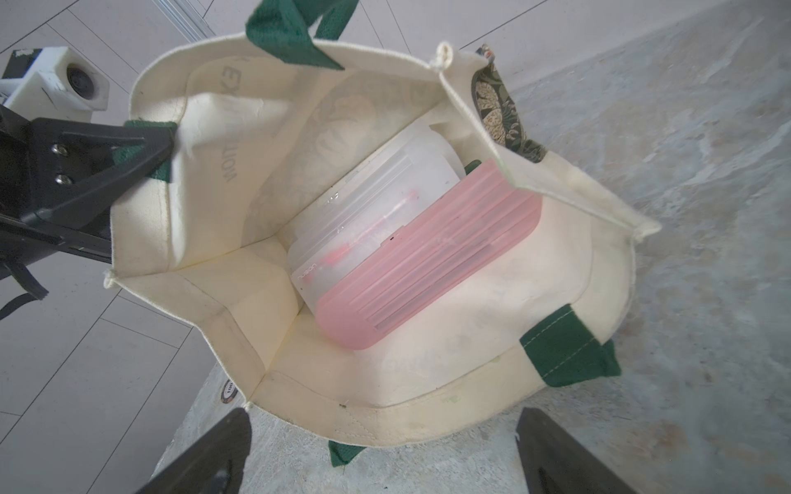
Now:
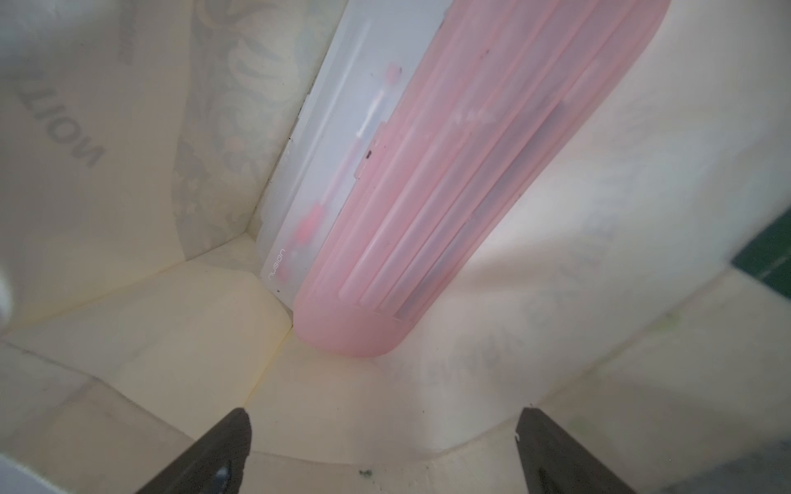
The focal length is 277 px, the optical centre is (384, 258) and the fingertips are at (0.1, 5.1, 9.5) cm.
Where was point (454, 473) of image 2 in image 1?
[390, 416]
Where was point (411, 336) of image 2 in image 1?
[381, 342]
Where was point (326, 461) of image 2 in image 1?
[326, 394]
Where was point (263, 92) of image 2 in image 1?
[328, 158]
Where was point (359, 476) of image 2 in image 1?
[339, 406]
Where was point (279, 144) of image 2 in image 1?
[324, 189]
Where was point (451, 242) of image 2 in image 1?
[423, 294]
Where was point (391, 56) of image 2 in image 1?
[414, 185]
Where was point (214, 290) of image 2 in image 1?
[263, 273]
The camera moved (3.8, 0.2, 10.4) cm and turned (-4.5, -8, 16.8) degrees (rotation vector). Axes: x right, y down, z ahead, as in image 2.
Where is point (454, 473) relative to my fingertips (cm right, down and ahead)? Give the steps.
Same point in image 1: (390, 416)
Lens distortion: small
Corrected for the turn = (390, 416) rotated by (4.5, 8, -16.8) degrees = (469, 378)
Shift in y = 378 - 473 = -95 px
Pixels from centre = 378 - 258 = 120 px
Depth = (focal length * move down - pixels from centre * move ahead) / shift = (277 * 0.2 - 120 * 10.4) / (-95) = (55.4 - 1248) / (-95) = -1192.6 / (-95) = 12.6 cm
Right of the camera: about 3.2 cm
Down from the camera: about 9.1 cm
From the fingertips = (right, down, depth) - fingertips = (3.2, 9.1, 12.6) - (0.1, 5.1, 9.5) = (3.1, 4.0, 3.1) cm
Is that point where the fingertips would close? no
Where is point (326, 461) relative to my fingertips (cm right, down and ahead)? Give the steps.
Same point in image 1: (326, 394)
Lens distortion: small
Corrected for the turn = (326, 394) rotated by (4.5, 8, -16.8) degrees = (403, 372)
Shift in y = 372 - 461 = -89 px
Pixels from centre = 372 - 258 = 114 px
Depth = (focal length * move down - pixels from centre * move ahead) / shift = (277 * 0.2 - 114 * 10.4) / (-89) = (55.4 - 1185.6) / (-89) = -1130.2 / (-89) = 12.7 cm
Right of the camera: about -2.6 cm
Down from the camera: about 8.6 cm
From the fingertips = (right, down, depth) - fingertips = (-2.6, 8.6, 12.7) - (0.1, 5.1, 9.5) = (-2.7, 3.5, 3.2) cm
Is that point where the fingertips would close? no
